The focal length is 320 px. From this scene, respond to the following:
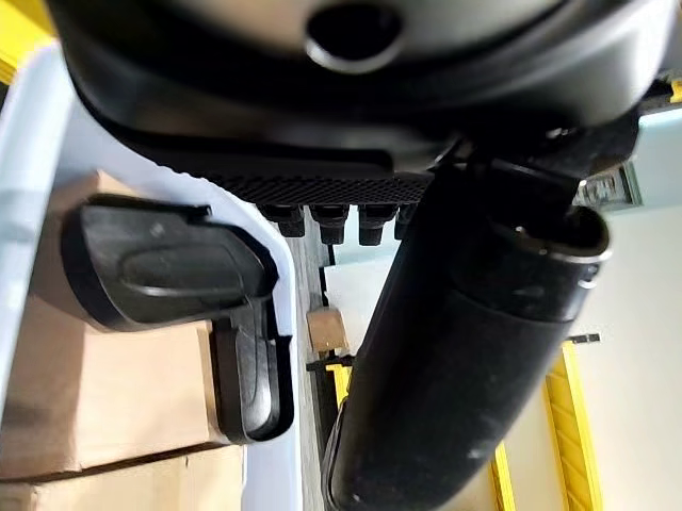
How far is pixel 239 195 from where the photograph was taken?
0.083m

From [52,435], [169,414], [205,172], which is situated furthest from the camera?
[169,414]

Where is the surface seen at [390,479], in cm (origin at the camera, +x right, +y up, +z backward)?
(0.9, -5.6, -8.6)

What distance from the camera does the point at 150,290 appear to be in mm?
320

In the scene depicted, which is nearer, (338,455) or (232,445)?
(338,455)

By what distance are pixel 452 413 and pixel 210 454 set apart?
0.408 meters

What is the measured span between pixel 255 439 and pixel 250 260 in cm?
24.2

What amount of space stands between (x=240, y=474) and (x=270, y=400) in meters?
0.094

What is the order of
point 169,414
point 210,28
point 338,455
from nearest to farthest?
1. point 210,28
2. point 338,455
3. point 169,414

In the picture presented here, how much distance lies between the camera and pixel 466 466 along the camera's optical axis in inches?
3.12

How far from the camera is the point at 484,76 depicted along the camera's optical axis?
4.5cm

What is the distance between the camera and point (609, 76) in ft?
0.146

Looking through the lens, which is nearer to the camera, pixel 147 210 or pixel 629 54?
pixel 629 54

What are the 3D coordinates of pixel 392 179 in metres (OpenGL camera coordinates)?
(0.008, 0.020, -0.072)

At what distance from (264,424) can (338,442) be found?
39.6 centimetres

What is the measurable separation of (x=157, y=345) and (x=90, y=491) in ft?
0.414

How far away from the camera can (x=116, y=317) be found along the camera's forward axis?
0.952ft

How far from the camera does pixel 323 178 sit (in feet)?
0.236

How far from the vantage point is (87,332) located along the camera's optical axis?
28.6 cm

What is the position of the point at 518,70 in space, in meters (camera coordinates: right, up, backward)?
(0.022, 0.027, -0.044)

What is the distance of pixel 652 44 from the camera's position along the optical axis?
0.042 meters

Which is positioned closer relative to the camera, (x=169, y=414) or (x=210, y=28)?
(x=210, y=28)

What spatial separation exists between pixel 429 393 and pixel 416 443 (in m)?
0.016
